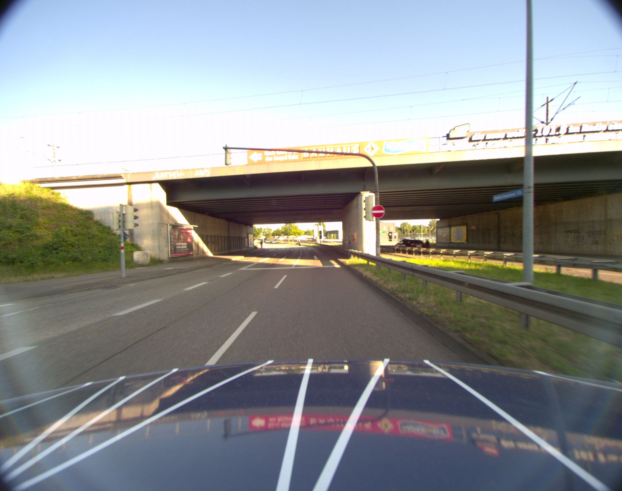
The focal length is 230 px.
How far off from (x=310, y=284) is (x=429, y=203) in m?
19.0

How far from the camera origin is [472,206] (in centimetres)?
2523

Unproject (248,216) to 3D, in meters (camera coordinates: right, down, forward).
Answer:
(-8.61, -3.90, 30.66)

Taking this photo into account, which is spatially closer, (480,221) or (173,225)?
(173,225)

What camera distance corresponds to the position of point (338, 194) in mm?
16959

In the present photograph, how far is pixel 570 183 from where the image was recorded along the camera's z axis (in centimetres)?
1505

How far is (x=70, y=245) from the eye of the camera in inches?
538

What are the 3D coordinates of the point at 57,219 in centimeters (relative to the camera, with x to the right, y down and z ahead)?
(-1727, -177, 1529)

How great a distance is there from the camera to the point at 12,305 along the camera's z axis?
7115 mm

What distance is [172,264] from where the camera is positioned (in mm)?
17508

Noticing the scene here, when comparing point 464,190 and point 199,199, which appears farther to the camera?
point 199,199

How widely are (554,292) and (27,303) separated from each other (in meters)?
15.1

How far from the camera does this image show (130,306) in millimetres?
6515

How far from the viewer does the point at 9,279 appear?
9.75m

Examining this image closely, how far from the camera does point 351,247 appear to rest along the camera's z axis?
1938 cm

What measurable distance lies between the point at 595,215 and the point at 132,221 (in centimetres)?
3255

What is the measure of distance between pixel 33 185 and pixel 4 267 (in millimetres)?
11109

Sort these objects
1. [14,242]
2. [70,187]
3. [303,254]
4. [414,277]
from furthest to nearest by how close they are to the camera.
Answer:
1. [303,254]
2. [70,187]
3. [14,242]
4. [414,277]

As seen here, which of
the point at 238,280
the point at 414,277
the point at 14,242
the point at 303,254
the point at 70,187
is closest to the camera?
the point at 414,277

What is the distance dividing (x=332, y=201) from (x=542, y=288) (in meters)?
16.6

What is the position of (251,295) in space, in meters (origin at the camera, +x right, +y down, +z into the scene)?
(-1.97, 1.66, 7.44)

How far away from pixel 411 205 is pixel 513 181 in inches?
404

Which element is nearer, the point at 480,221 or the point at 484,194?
the point at 484,194
